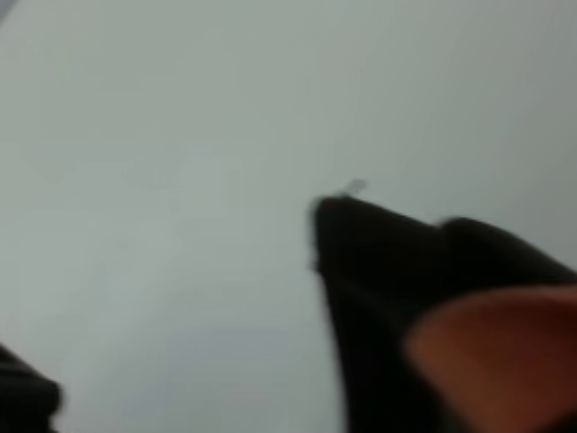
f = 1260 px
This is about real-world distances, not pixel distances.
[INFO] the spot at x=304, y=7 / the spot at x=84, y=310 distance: 0.171 metres
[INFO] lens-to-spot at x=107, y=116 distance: 0.631 metres
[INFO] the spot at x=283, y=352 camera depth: 0.484 metres
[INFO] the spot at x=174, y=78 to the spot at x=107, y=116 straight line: 0.043 metres
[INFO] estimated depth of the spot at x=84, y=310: 0.565 metres
